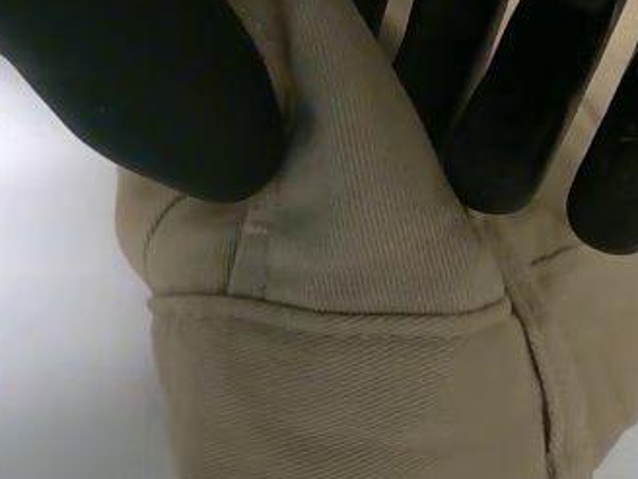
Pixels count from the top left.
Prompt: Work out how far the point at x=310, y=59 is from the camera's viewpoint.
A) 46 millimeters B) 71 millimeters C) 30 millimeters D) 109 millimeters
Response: D

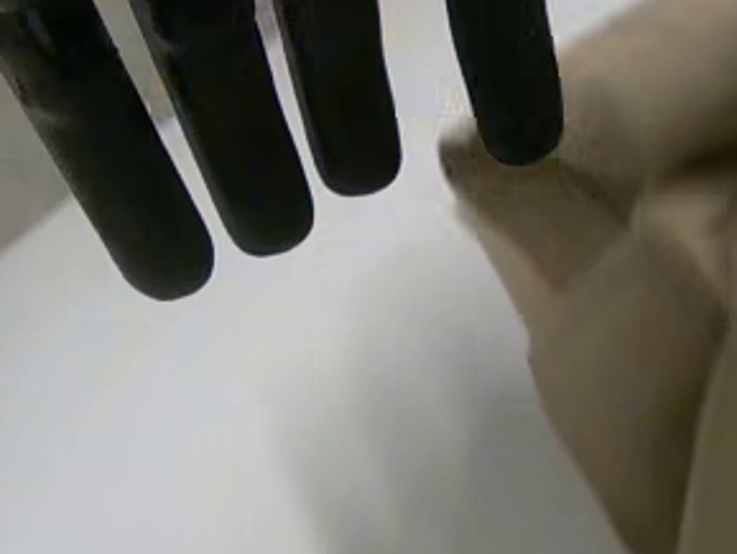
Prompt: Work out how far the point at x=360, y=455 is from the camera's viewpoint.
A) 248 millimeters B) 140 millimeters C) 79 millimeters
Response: A

